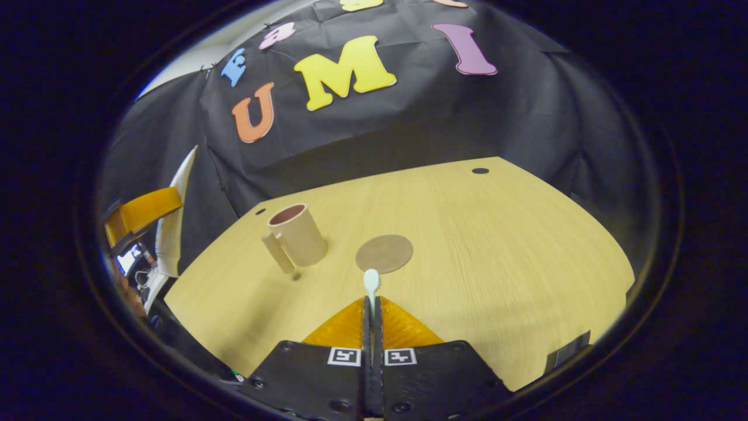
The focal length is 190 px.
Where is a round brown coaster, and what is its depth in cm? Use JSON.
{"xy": [383, 253], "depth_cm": 28.4}
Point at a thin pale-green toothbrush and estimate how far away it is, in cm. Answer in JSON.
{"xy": [371, 283], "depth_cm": 14.1}
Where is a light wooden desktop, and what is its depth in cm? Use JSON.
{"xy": [497, 245], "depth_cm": 22.8}
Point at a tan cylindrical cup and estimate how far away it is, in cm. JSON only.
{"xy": [297, 233], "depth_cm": 25.9}
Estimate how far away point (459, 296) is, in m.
0.180
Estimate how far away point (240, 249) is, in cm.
43.4
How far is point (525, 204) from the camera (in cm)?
28.8
